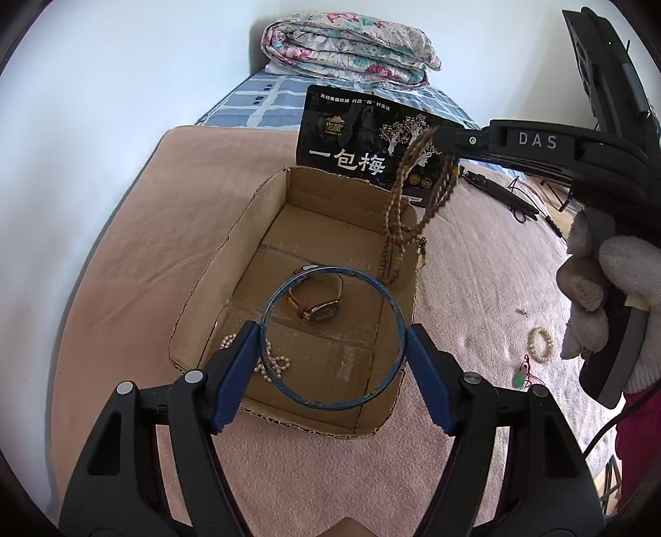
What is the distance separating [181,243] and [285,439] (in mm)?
250

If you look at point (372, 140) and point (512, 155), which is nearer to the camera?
point (512, 155)

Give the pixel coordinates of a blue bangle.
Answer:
(388,289)

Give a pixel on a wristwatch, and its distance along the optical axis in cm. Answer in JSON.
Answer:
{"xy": [320, 308], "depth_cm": 23.9}

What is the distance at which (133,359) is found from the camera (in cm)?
18.6

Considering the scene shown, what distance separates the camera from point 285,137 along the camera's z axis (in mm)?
449

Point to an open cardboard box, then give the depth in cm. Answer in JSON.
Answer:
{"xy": [207, 298], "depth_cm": 20.1}

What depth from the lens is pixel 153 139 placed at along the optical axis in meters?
0.360

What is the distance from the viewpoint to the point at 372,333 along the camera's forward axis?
25.1cm

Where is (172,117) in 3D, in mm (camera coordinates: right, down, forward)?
(-343, -309, 407)

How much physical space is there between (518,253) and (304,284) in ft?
1.294

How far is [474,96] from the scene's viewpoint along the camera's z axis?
4.093 feet

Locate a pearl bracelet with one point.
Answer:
[541,345]

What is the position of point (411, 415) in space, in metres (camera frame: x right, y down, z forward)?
(0.078, 0.151, 0.207)

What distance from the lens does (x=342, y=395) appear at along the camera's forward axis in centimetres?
20.8

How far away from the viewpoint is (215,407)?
6.2cm

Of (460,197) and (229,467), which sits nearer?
(229,467)

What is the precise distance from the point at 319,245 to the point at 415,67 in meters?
1.007

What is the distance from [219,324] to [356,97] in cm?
32.5

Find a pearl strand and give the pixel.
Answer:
(275, 364)

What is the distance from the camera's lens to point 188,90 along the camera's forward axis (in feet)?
1.402

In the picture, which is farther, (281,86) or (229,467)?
(281,86)
